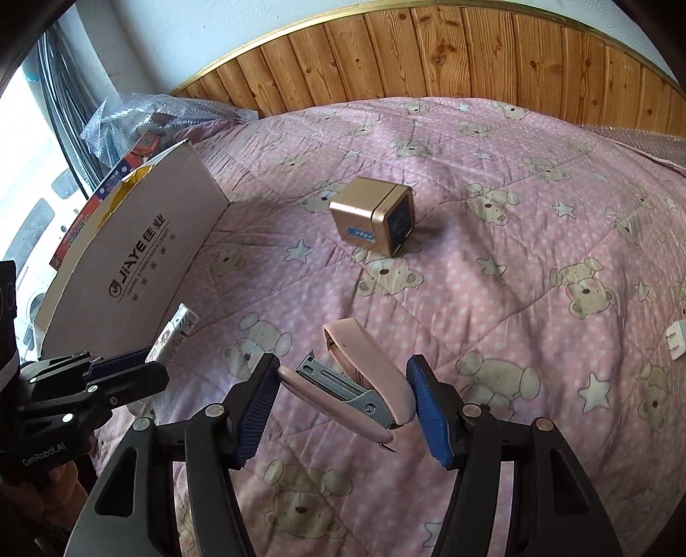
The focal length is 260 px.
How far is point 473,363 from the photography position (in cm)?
14.8

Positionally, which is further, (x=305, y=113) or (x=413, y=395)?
(x=305, y=113)

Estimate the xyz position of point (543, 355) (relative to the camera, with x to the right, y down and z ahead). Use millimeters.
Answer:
(131, 42, 131)

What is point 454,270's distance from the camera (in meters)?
0.185

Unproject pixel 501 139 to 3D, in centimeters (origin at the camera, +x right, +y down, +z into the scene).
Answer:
(22.3, -21.2, 27.7)

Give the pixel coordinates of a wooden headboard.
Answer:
(472,56)

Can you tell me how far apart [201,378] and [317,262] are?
0.479 ft

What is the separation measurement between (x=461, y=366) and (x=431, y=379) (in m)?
0.069

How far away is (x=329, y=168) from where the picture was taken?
31.7cm

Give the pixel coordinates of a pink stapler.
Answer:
[365, 377]

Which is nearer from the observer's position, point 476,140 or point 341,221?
point 341,221

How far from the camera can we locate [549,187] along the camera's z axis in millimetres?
209

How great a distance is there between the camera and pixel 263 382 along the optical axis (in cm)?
9.4

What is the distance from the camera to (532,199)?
206 millimetres

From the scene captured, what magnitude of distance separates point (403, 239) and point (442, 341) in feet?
0.305

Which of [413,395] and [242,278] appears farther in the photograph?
[242,278]

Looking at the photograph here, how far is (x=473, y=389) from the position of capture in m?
0.140

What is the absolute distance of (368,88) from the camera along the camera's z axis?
1.429 ft

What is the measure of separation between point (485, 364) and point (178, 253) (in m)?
0.321
